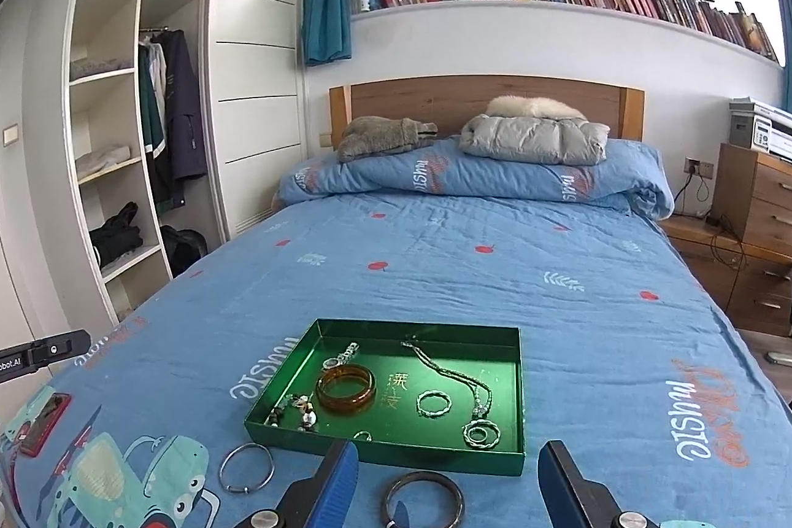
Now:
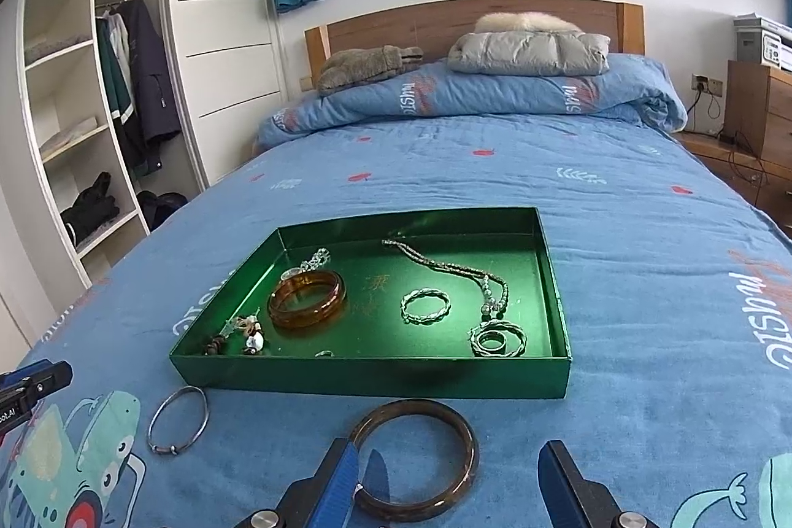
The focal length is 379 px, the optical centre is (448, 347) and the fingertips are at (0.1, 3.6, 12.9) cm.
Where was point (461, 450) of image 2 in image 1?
[454, 504]
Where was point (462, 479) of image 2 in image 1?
[454, 521]
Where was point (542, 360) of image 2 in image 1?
[507, 453]
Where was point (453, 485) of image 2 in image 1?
[448, 525]
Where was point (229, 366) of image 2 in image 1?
[288, 434]
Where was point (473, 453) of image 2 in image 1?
[461, 507]
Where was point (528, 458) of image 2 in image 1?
[496, 511]
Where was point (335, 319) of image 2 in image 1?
[368, 407]
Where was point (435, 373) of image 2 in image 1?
[438, 455]
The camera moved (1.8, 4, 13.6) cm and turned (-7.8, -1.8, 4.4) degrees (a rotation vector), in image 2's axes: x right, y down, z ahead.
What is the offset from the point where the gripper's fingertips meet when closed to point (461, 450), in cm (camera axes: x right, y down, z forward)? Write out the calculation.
In image 1: (454, 504)
Lens distortion: too large to triangulate
Depth by eye ≈ 20.8 cm
Right of the camera = (x - centre x) * depth / focal length = (461 - 448) * 20.8 / 379 = 0.7 cm
Down from the camera = (y - centre y) * depth / focal length = (450 - 347) * 20.8 / 379 = 5.7 cm
From the fingertips = (right, down, depth) - fingertips = (0.7, 5.7, 20.8) - (0.1, 3.6, 12.9) = (0.6, 2.1, 7.9) cm
Would the fingertips close on that exact spot? no
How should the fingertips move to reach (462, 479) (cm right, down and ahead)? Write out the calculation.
In image 1: (454, 521)
Lens distortion: too large to triangulate
Depth by eye ≈ 18.8 cm
Right of the camera ≈ 0.7 cm
Down from the camera ≈ 6.8 cm
From the fingertips = (right, down, depth) - fingertips = (0.7, 6.8, 18.8) - (0.1, 3.6, 12.9) = (0.6, 3.2, 5.9) cm
Would the fingertips close on that exact spot? no
